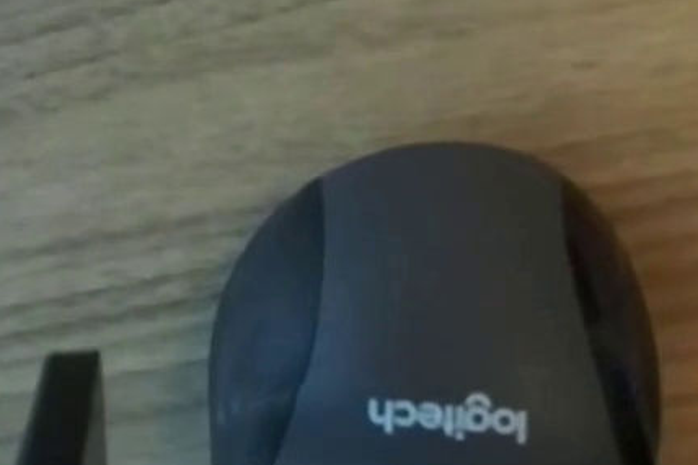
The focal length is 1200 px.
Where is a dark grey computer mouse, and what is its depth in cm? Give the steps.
Position in the image: (432, 338)
Endpoints: (213, 417), (657, 384)
Size in the image = √((657 - 213)² + (417 - 384)²) = 445 px
Real size ≈ 6.2 cm
Distance from the camera = focal length × real size / size in the image = 1200 × 6.2 / 445 = 16.7 cm
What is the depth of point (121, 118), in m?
0.187
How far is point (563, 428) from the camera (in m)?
0.152
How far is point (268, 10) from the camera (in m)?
0.181
